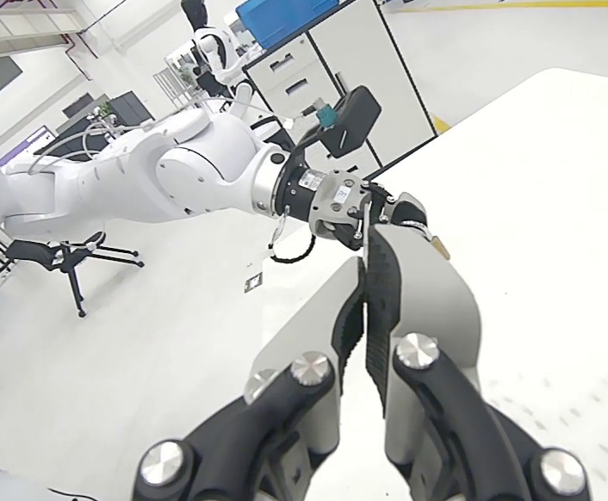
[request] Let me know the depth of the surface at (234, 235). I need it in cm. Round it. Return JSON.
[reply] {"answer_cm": 328}
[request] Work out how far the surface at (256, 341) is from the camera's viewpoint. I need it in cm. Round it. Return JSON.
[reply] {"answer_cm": 205}
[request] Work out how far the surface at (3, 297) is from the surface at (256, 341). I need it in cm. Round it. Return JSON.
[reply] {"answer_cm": 569}
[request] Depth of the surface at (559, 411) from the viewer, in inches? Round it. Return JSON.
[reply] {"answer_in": 10}
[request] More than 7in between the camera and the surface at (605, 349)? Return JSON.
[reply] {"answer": true}
